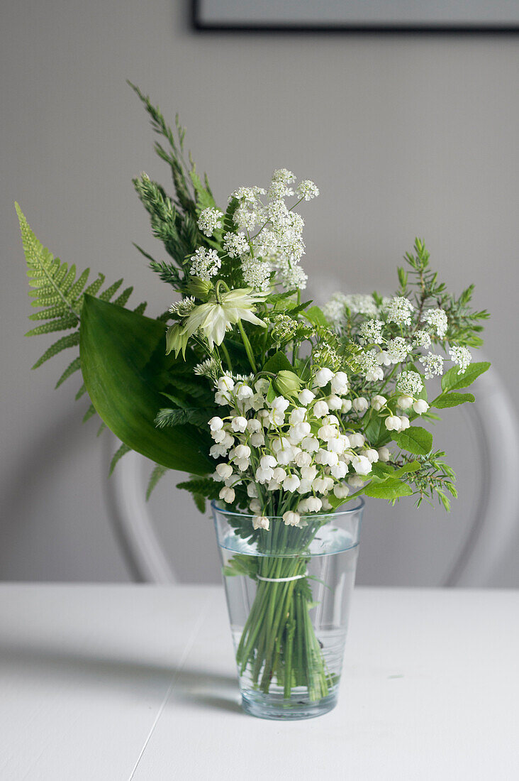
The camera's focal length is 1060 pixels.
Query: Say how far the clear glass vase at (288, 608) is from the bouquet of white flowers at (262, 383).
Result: 0.139 metres
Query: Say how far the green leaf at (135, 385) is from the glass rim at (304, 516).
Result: 0.129 metres
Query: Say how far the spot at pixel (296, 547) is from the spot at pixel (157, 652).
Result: 0.171 metres
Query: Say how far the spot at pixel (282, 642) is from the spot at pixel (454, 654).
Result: 0.162 metres
